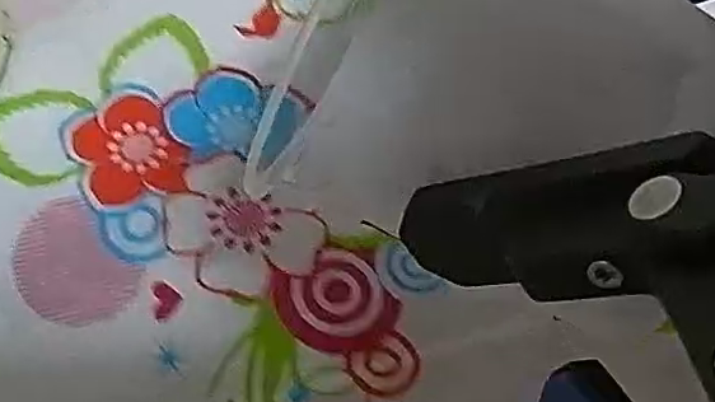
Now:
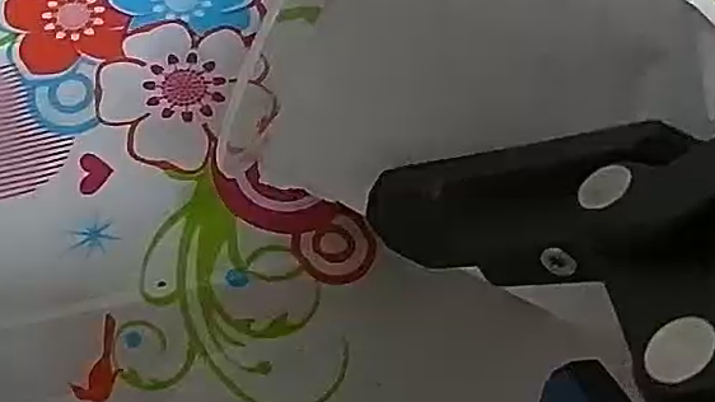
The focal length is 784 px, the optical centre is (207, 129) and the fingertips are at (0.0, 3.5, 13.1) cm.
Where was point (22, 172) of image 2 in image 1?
[98, 299]
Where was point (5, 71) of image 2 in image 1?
[76, 202]
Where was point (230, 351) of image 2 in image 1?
out of view
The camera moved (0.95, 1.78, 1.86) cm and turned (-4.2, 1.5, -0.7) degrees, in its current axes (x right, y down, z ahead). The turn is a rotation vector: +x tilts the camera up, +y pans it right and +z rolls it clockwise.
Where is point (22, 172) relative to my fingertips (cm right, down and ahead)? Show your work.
Same point in image 1: (98, 299)
Lens distortion: small
Without the rotation = (98, 299) rotated by (4.2, -1.5, 0.7) degrees = (77, 239)
Parallax in y = 239 - 172 = 67 px
Pixels from centre = 239 - 129 = 110 px
Depth = (focal length * move down - pixels from centre * move ahead) / parallax = (784 * 1.78 - 110 * 1.86) / 67 = (1395.52 - 204.6) / 67 = 1190.92 / 67 = 17.8 cm
Right of the camera = (x - centre x) * depth / focal length = (22 - 207) * 17.8 / 784 = -4.2 cm
Down from the camera = (y - centre y) * depth / focal length = (172 - 129) * 17.8 / 784 = 1.0 cm
Offset = (right, down, depth) - fingertips = (-4.2, 1.0, 17.8) - (0.0, 3.5, 13.1) = (-4.2, -2.5, 4.7) cm
Would the fingertips close on that exact spot? no
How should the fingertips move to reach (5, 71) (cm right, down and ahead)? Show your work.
Same point in image 1: (76, 202)
Lens distortion: small
Without the rotation = (76, 202) rotated by (4.2, -1.5, 0.7) degrees = (55, 143)
Parallax in y = 143 - 71 = 72 px
Pixels from centre = 143 - 129 = 14 px
Depth = (focal length * move down - pixels from centre * move ahead) / parallax = (784 * 1.78 - 14 * 1.86) / 72 = (1395.52 - 26.04) / 72 = 1369.48 / 72 = 19.0 cm
Right of the camera = (x - centre x) * depth / focal length = (5 - 207) * 19.0 / 784 = -4.9 cm
Down from the camera = (y - centre y) * depth / focal length = (71 - 129) * 19.0 / 784 = -1.4 cm
Offset = (right, down, depth) - fingertips = (-4.9, -1.4, 19.0) - (0.0, 3.5, 13.1) = (-4.9, -4.9, 5.9) cm
Would the fingertips close on that exact spot? no
